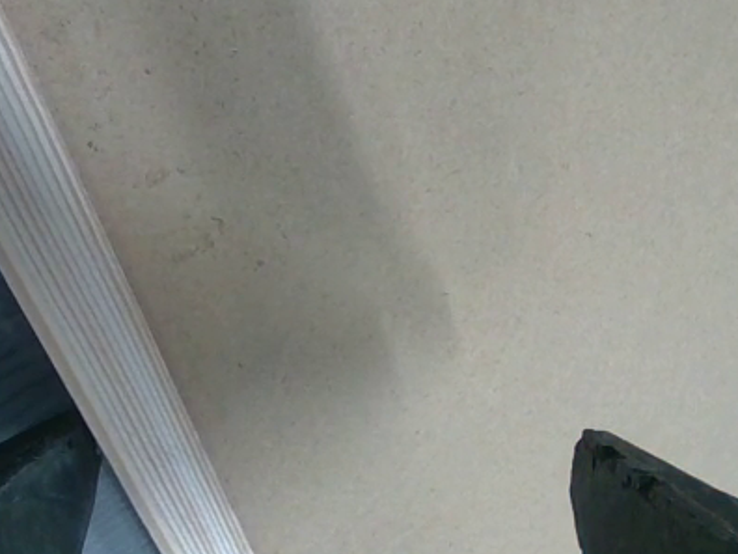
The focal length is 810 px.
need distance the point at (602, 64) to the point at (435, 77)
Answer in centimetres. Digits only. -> 4.3
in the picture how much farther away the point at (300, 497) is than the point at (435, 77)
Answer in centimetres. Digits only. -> 2.3
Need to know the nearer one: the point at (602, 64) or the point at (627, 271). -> point at (602, 64)
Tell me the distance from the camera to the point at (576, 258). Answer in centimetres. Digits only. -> 19.6
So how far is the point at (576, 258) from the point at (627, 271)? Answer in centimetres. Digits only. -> 2.1
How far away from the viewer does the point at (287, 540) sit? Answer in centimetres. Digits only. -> 18.0
